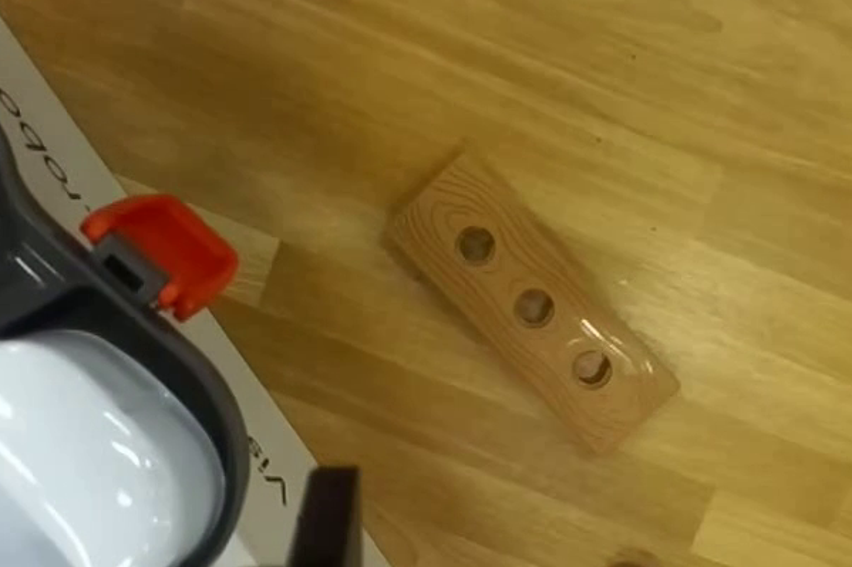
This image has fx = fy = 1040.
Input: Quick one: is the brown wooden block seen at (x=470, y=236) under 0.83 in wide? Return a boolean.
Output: false
